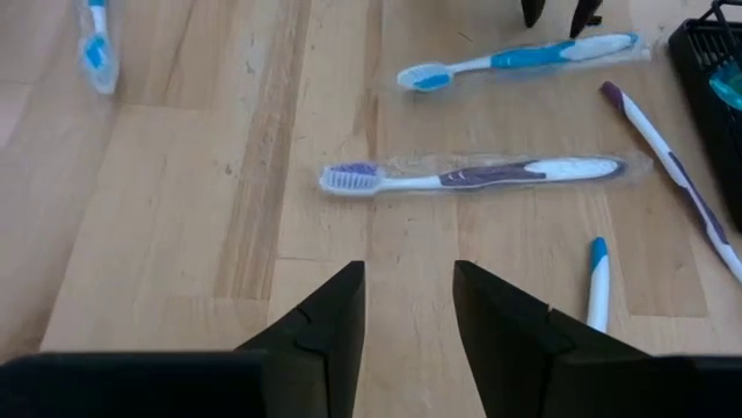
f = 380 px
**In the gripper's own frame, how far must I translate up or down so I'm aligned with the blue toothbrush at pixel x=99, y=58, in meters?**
0.062 meters up

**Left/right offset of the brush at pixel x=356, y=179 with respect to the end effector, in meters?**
0.019 meters left

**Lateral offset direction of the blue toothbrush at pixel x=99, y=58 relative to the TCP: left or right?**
left

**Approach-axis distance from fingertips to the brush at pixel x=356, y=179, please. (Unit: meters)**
0.088 meters

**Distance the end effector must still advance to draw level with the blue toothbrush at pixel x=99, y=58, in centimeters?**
10.8 centimeters

